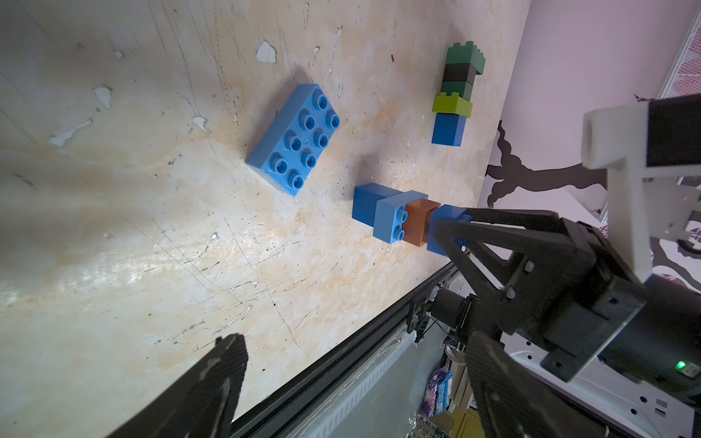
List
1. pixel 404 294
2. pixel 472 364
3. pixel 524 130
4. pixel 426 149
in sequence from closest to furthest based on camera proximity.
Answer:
pixel 472 364 → pixel 426 149 → pixel 404 294 → pixel 524 130

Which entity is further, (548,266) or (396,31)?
(396,31)

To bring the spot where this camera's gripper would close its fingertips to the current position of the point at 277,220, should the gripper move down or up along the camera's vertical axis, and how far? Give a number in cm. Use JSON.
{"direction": "up", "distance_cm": 4.4}

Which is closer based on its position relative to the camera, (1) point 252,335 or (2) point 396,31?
(1) point 252,335

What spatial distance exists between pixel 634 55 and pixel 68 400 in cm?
92.9

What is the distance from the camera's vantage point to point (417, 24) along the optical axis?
25.5 centimetres

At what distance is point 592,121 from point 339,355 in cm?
31.1

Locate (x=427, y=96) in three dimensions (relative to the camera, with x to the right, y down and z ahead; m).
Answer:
(0.094, -0.135, 0.310)

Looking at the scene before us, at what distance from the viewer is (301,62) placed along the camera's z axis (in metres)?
0.164

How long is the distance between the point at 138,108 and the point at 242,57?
0.187 feet

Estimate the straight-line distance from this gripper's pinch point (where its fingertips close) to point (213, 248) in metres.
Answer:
0.106

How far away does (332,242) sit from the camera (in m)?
0.238

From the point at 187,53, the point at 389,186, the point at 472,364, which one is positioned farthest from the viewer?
the point at 389,186

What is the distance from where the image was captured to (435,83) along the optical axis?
316 millimetres

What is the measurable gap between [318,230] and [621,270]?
196 millimetres

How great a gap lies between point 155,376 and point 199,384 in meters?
0.113

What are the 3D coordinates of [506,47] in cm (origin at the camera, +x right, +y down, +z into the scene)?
(32.8, -32.7, 52.3)

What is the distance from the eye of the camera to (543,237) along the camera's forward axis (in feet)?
0.483

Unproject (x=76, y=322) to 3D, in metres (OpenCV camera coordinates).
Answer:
(-0.126, 0.048, 0.111)

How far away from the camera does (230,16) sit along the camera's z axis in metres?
0.127

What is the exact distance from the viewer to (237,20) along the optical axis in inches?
5.09

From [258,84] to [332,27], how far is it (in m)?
0.073

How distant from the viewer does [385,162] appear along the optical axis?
275 mm

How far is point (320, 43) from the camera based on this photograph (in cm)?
17.1

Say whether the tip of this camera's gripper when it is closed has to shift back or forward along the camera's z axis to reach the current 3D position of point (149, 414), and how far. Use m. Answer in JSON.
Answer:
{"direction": "back", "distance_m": 0.037}

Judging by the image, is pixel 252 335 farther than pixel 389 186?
No

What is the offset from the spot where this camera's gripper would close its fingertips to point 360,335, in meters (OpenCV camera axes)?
(0.010, 0.109, 0.238)
